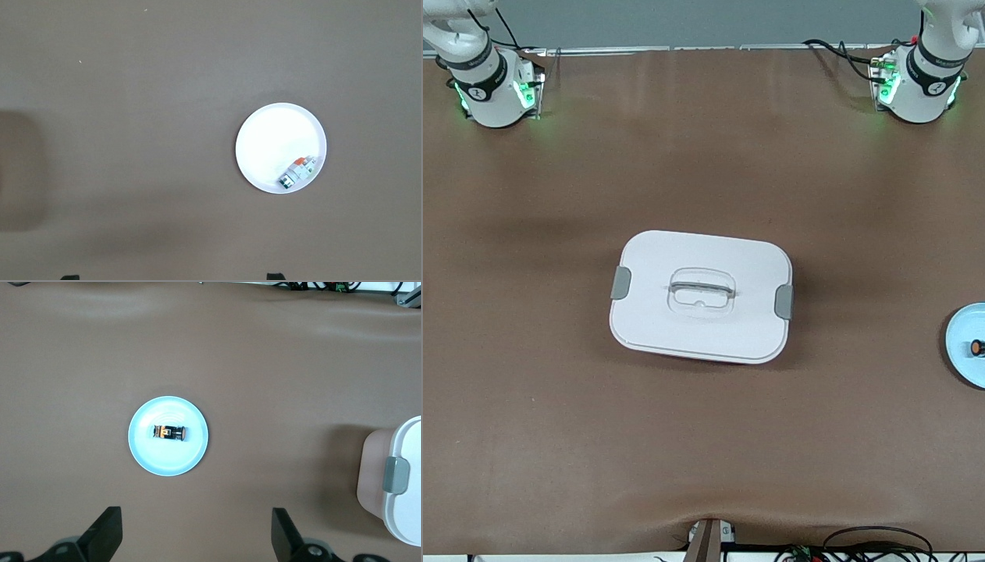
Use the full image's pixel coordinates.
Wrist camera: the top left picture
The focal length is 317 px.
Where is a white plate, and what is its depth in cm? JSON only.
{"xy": [266, 144], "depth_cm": 65.1}
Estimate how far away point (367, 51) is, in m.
0.63
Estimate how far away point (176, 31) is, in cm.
63.0
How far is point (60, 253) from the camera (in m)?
0.68
